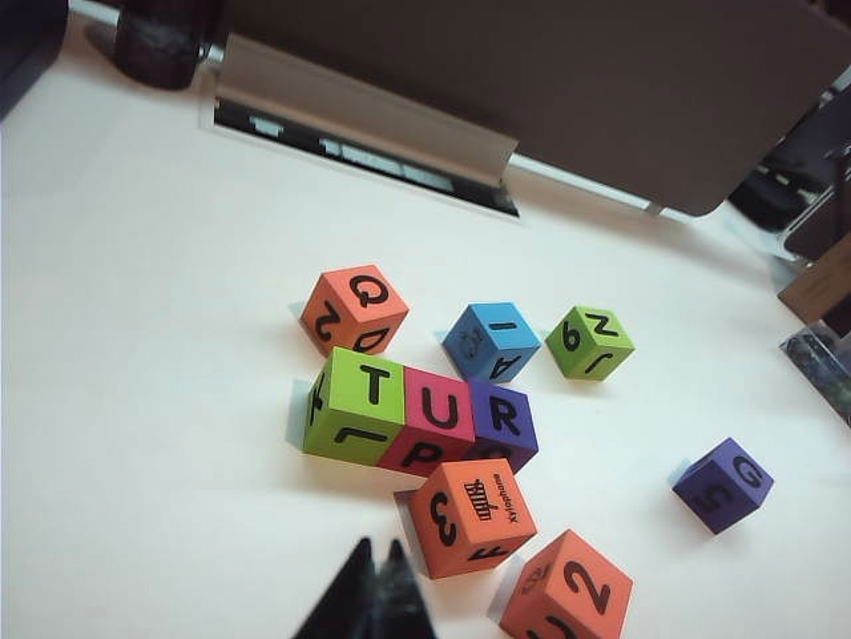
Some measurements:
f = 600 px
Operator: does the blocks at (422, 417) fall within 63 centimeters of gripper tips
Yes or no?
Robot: yes
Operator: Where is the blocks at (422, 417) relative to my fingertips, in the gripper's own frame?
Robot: 0.2 centimeters left, 16.0 centimeters down, 24.0 centimeters forward
